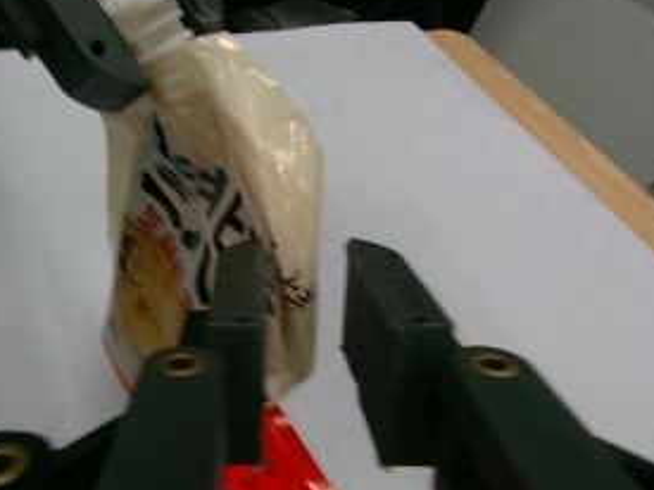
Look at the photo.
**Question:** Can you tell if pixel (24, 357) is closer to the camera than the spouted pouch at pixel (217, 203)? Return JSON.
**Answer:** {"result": false}

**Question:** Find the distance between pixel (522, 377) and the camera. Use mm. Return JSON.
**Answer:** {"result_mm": 65}

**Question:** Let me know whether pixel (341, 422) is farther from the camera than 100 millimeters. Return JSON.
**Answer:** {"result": true}

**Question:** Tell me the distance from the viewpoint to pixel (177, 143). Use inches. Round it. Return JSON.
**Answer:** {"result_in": 5}

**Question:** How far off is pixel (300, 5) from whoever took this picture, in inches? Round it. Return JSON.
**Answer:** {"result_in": 59}

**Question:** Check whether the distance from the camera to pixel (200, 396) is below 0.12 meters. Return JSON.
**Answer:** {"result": true}

